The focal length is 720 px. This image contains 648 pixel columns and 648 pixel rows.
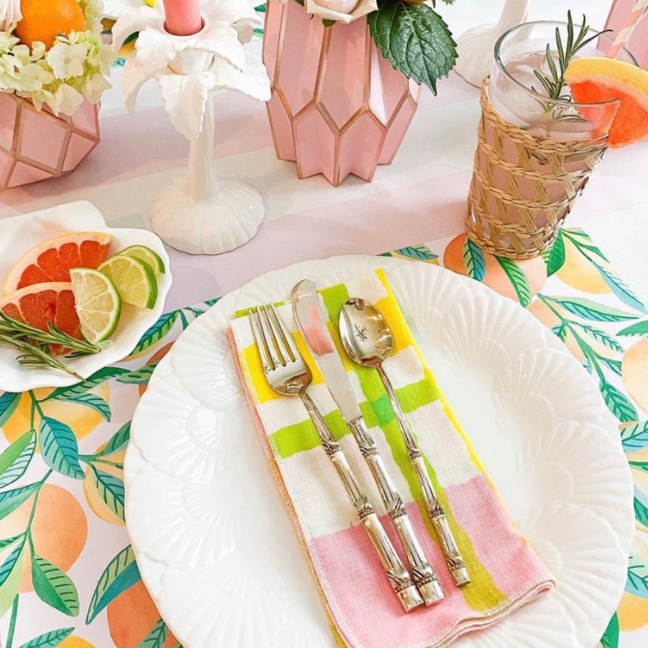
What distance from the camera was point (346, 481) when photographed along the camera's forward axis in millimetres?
567

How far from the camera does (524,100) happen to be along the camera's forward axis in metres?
0.64

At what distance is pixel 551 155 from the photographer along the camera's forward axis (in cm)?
64

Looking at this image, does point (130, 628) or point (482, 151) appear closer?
point (130, 628)

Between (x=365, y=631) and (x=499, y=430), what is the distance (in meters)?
0.21

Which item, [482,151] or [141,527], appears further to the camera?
[482,151]

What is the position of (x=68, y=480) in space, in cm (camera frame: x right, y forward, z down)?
(-22, 62, 13)

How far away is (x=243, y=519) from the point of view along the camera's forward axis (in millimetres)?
566

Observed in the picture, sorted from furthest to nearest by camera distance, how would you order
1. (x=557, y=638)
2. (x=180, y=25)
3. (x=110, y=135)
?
(x=110, y=135)
(x=180, y=25)
(x=557, y=638)

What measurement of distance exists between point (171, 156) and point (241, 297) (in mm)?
297

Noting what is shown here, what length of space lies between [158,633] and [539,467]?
325 mm

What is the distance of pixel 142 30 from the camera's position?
2.04 ft

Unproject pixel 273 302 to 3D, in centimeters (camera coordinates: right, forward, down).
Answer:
(-5, 67, -2)

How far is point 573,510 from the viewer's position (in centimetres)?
55

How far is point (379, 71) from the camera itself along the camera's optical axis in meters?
0.76

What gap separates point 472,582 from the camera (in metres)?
0.53

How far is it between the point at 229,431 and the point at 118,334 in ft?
0.47

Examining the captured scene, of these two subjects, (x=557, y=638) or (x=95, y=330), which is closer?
(x=557, y=638)

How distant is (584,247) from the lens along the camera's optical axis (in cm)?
80

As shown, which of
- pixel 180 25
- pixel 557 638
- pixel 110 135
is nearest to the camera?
pixel 557 638

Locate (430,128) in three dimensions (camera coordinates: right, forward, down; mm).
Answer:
(137, 928, -251)

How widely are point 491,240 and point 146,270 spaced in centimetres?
37

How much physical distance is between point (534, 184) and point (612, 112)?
0.10m
